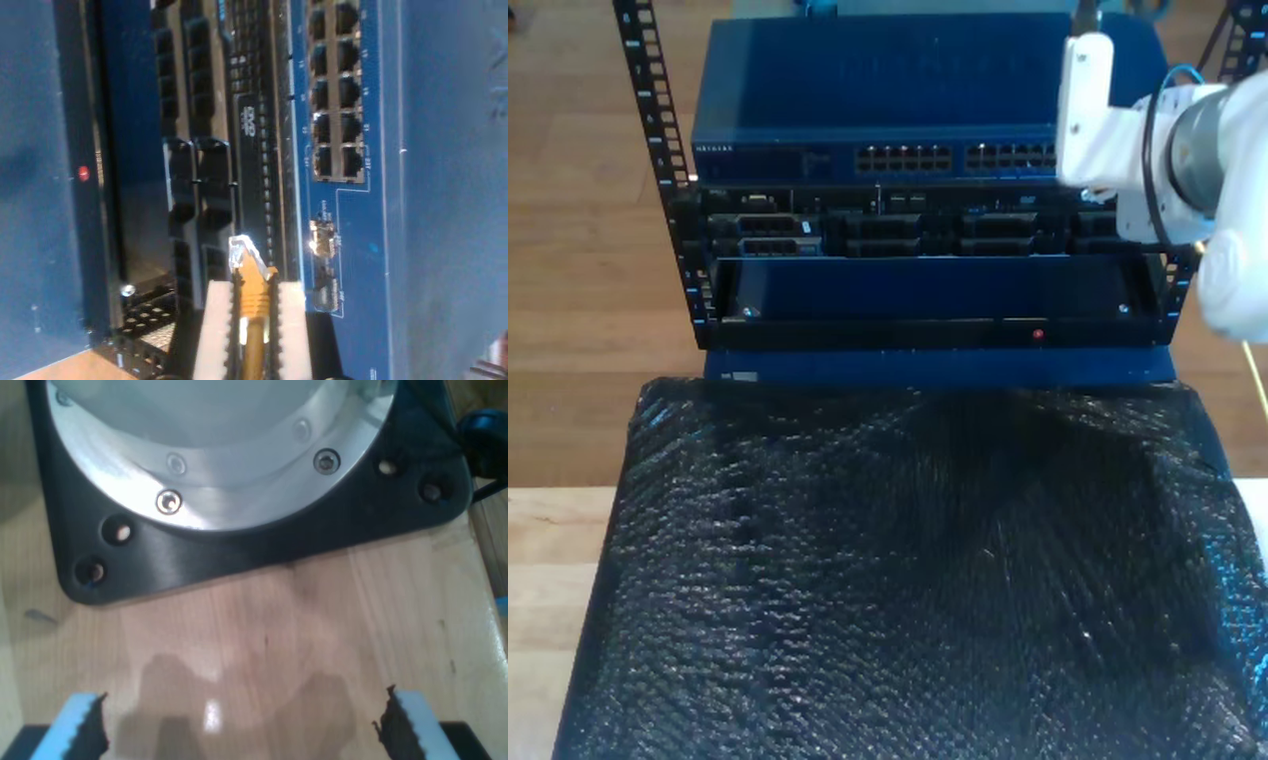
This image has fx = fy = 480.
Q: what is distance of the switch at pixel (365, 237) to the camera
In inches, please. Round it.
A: About 8 inches.
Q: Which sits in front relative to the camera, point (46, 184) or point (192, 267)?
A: Point (192, 267).
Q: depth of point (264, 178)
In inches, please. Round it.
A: About 9 inches.
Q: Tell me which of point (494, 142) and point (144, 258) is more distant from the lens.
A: Point (144, 258).
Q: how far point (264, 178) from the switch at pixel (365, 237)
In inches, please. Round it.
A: About 2 inches.
